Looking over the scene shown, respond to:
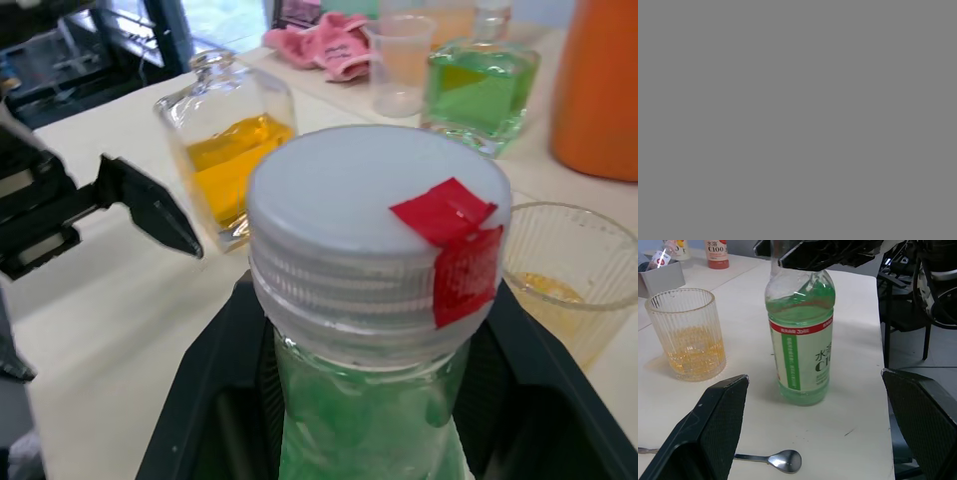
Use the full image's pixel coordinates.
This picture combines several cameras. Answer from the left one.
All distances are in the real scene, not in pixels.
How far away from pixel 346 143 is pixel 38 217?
0.541 ft

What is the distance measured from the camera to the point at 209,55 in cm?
25.9

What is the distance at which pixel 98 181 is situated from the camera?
0.622ft

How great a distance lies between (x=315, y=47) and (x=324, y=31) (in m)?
0.026

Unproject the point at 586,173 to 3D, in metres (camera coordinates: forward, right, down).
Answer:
(0.355, 0.245, -0.057)

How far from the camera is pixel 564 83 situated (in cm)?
31.8

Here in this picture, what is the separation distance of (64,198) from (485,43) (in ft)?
1.167

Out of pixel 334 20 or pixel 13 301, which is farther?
pixel 334 20

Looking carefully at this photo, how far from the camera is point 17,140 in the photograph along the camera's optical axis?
161 millimetres

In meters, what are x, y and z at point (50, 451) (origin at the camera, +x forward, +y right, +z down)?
(0.219, -0.153, 0.122)

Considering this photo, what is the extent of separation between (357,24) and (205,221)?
0.386m

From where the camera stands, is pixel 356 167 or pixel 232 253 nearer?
pixel 356 167

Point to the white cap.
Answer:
(377,225)

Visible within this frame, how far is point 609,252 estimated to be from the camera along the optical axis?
184 millimetres

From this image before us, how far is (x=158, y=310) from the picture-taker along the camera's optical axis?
28.6 cm

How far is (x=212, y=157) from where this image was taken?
27.3 centimetres

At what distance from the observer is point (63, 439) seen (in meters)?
0.223

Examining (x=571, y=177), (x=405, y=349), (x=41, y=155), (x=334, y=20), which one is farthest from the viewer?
(x=334, y=20)
